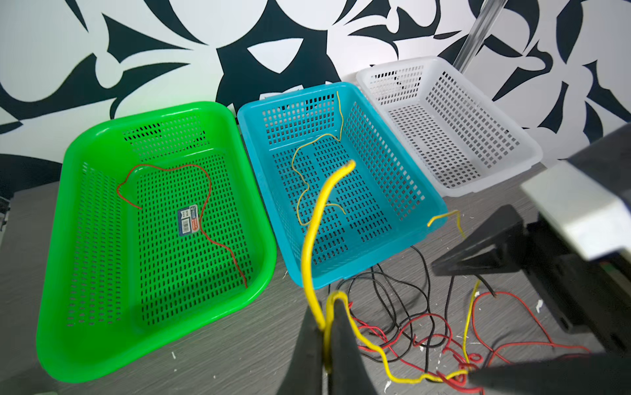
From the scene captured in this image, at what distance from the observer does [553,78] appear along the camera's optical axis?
0.544 m

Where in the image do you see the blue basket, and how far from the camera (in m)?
(270,205), 0.326 m

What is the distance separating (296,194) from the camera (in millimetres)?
452

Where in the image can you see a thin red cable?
(210, 190)

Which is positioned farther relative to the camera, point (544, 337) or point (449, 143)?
point (449, 143)

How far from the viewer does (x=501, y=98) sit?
66.3 centimetres

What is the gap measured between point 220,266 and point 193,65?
1.140 ft

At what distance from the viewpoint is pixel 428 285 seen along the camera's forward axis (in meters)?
0.388

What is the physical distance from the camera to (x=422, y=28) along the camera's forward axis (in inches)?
22.65

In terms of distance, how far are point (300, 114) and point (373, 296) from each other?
369 mm

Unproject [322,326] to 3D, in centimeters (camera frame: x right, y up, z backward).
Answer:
(0.0, -4.4, -7.7)

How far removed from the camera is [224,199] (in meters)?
0.432

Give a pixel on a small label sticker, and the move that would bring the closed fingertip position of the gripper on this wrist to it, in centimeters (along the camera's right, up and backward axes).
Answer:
[188,221], offset (-24.4, -0.2, -30.9)

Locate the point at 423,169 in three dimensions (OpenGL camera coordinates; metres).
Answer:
(0.178, 0.033, -0.385)

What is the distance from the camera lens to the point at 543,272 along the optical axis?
0.583 feet

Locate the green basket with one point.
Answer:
[51, 273]

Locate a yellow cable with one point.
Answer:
(309, 246)

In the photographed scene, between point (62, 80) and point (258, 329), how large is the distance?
0.476 metres

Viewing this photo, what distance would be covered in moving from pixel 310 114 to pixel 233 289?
0.361 metres

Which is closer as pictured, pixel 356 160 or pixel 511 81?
pixel 356 160

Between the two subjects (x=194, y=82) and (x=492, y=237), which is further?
(x=194, y=82)

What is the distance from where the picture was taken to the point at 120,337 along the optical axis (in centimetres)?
29.2
